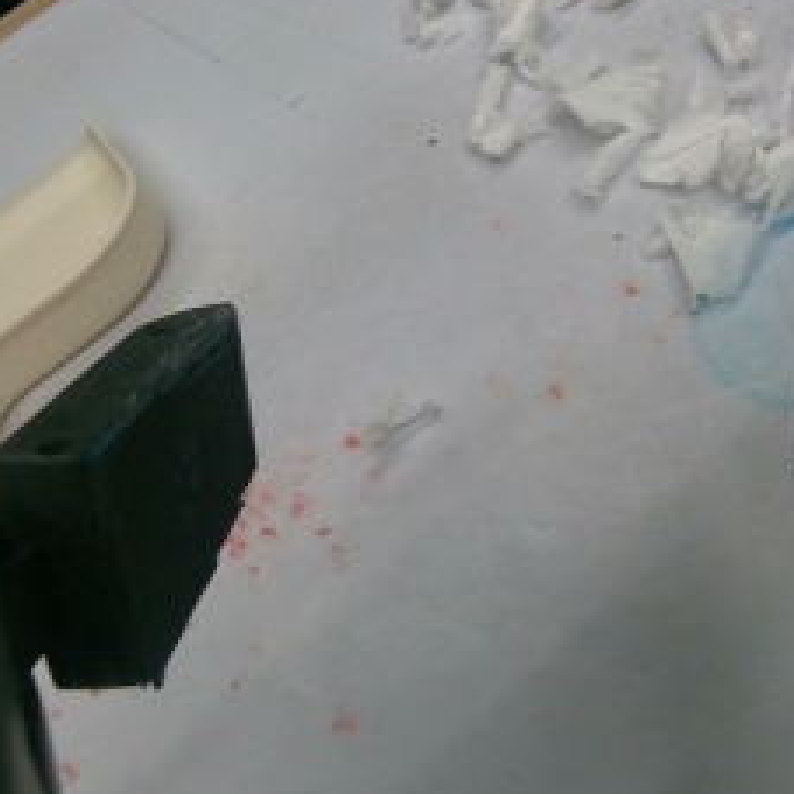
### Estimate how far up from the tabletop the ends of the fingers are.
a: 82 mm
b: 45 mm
b

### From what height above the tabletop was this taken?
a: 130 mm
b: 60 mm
a

